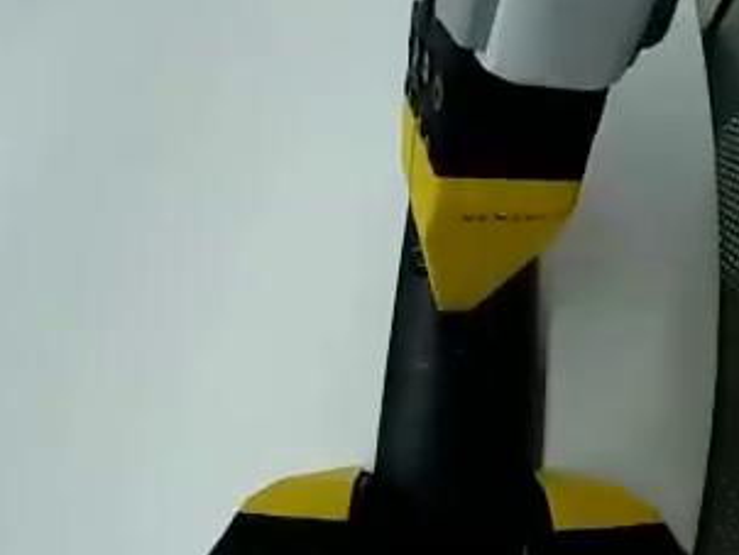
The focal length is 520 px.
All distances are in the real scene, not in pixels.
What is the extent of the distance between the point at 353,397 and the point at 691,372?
0.324ft

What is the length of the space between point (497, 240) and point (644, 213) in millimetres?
96

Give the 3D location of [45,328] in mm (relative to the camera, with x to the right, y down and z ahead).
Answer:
(-127, 23, 173)

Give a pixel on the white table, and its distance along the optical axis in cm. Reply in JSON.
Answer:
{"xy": [86, 272], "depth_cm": 18.1}

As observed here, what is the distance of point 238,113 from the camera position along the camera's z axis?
8.11 inches

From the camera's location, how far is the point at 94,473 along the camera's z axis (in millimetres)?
145

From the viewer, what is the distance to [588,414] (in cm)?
13.1

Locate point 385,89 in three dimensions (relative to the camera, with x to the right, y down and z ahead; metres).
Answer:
(0.005, -0.075, 0.199)

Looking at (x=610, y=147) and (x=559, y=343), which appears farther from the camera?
(x=610, y=147)

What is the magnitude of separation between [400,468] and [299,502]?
0.038m

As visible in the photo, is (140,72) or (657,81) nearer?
(657,81)

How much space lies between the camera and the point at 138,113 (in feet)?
0.718

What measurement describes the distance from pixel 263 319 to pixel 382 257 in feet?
0.140

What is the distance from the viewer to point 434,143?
0.078 metres

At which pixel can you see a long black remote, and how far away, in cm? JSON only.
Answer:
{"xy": [449, 431], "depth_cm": 12.2}

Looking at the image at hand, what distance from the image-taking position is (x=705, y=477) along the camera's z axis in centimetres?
11.7

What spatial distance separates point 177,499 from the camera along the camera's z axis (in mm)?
139

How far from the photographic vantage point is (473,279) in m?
0.101

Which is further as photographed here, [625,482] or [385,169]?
[385,169]
